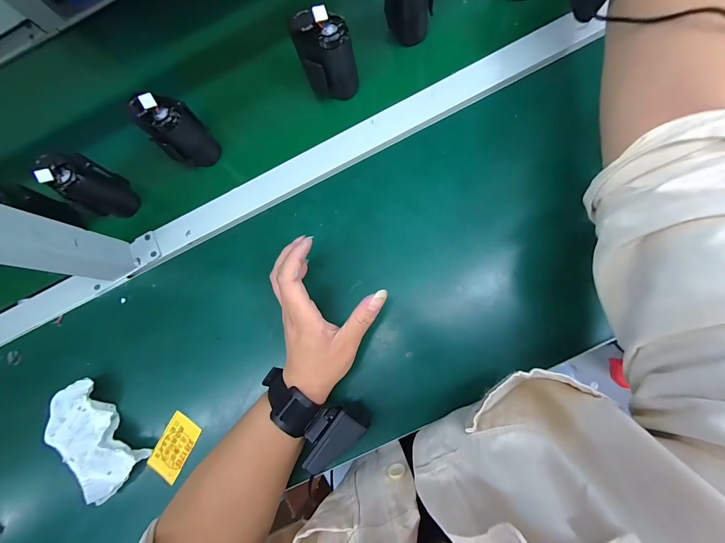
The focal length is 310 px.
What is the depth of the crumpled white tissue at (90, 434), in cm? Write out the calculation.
Edge pixels: (53, 396), (123, 483)
True size ~ 12.7 cm
Apparent size = sqrt((123 - 53)**2 + (483 - 396)**2) = 112 px
Depth = focal length * true size / apparent size = 310 * 12.7 / 112 = 35.2 cm
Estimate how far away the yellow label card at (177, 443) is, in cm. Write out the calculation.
Edge pixels: (190, 419), (158, 474)
True size ~ 7.1 cm
Apparent size = sqrt((190 - 158)**2 + (474 - 419)**2) = 64 px
Depth = focal length * true size / apparent size = 310 * 7.1 / 64 = 34.4 cm
